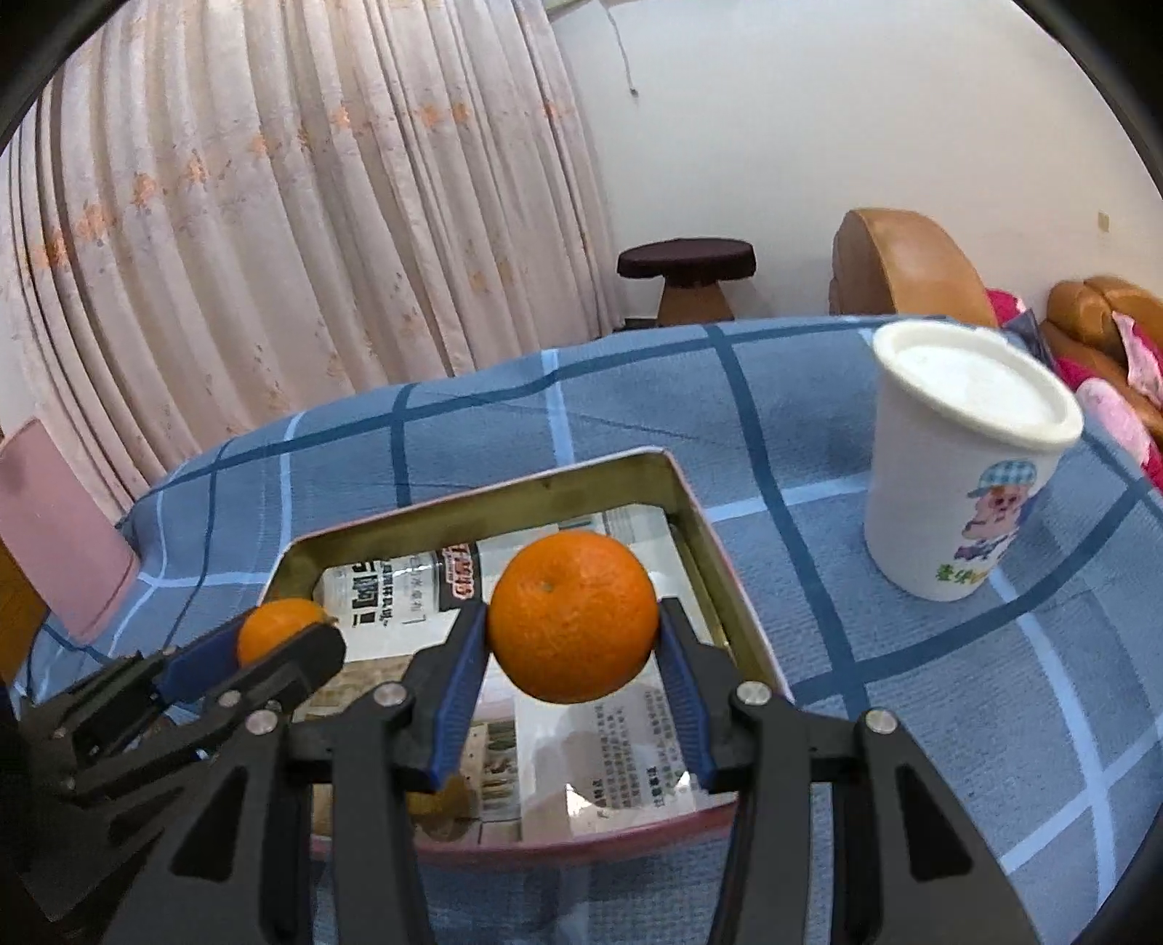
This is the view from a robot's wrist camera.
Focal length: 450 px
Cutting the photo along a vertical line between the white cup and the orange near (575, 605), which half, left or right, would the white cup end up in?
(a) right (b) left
(a)
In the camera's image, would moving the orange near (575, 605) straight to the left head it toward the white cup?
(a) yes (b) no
(b)
